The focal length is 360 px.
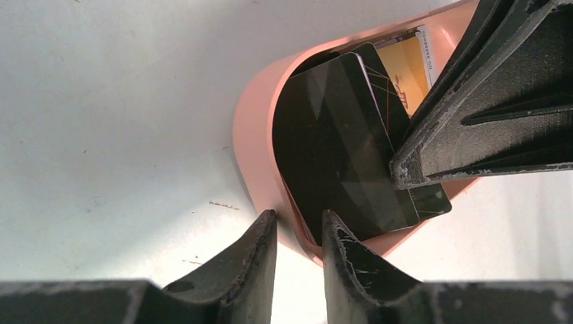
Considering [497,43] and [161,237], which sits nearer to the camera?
[497,43]

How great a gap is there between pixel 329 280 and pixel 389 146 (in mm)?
75

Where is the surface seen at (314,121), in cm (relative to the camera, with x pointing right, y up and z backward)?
(1.2, 1.8, -15.7)

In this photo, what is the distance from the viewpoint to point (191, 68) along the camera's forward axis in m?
0.157

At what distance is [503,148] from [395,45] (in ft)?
0.304

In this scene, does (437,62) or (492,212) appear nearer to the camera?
(437,62)

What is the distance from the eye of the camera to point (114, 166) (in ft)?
0.468

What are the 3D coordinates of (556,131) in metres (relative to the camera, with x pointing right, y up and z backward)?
(0.105, 0.012, -0.133)

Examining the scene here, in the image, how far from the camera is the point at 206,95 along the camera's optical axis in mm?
161

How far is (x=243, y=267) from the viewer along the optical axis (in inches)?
3.35

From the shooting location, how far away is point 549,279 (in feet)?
1.218

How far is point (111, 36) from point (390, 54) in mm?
140

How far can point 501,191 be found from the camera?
11.90 inches

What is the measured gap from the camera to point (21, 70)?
12.6 centimetres

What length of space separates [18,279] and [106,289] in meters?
0.127

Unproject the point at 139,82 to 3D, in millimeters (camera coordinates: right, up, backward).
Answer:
(-59, 32, -146)

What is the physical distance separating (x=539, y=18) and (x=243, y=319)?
129 millimetres

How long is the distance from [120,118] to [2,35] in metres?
0.043

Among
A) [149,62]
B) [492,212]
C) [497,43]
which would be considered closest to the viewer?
[497,43]

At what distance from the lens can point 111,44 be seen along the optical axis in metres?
0.140

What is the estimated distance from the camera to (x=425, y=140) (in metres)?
0.139

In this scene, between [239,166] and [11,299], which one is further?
[239,166]

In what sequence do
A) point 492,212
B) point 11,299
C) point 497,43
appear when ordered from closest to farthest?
1. point 11,299
2. point 497,43
3. point 492,212
